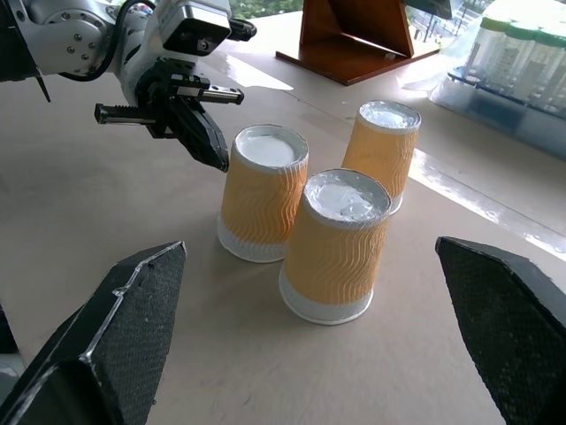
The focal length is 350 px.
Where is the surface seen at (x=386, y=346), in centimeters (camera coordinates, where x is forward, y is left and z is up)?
(22.5, -7.1, -8.7)

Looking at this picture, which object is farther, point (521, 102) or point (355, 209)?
point (521, 102)

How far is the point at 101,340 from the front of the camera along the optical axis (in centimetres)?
5.9

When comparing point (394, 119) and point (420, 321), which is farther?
point (394, 119)

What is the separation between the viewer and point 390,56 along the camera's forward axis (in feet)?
2.039

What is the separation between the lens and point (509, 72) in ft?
1.429

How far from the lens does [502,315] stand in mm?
72

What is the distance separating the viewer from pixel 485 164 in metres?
0.410

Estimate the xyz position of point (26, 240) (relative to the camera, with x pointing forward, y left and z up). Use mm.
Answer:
(278, 202, -22)

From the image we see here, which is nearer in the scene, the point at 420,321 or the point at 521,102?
the point at 420,321

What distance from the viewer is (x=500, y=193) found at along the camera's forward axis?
1.189 ft

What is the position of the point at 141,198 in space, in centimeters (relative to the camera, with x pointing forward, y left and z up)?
(32.2, 12.6, 1.3)

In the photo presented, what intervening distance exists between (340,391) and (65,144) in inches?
14.51

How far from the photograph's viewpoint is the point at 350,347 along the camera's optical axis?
22.4 centimetres

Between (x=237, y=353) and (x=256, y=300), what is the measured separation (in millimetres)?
40

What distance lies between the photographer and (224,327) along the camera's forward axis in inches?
9.11

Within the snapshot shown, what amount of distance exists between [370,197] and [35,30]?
0.277 meters

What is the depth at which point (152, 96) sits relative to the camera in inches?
11.01

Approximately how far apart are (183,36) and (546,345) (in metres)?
0.265

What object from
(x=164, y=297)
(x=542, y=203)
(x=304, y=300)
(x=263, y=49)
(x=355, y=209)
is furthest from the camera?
(x=263, y=49)

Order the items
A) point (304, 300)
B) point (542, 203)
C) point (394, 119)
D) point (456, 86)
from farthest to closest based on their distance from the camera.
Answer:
point (456, 86) → point (542, 203) → point (394, 119) → point (304, 300)

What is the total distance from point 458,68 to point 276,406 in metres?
0.494

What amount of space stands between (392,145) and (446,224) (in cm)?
9.6
